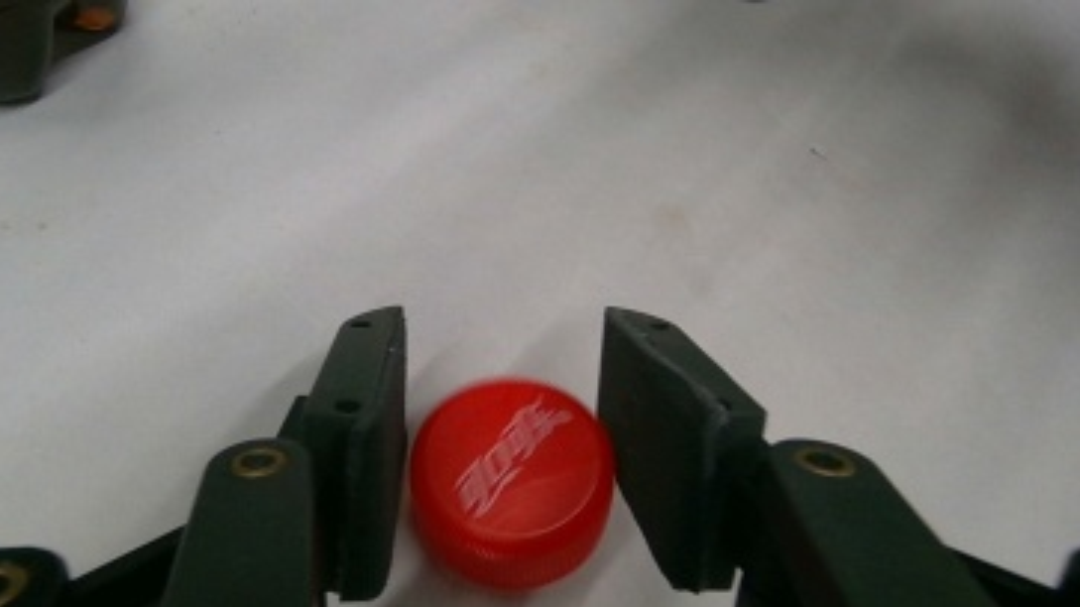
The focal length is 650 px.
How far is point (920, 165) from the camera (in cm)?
18.3
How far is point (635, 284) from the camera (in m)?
0.15
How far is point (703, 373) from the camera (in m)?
0.09
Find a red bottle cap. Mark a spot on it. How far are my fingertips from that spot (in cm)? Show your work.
Where the fingertips would meet: at (516, 368), depth ~ 11.2 cm
Red bottle cap: at (513, 480), depth ~ 9.0 cm
Forward = object depth - fingertip depth = 9.0 - 11.2 = -2.2 cm
Right of the fingertips ~ -0.2 cm
Down from the fingertips ~ 1.5 cm
Distance = sqrt(forward**2 + right**2 + down**2) = sqrt((-2.2)**2 + (-0.2)**2 + 1.5**2) = 2.7 cm
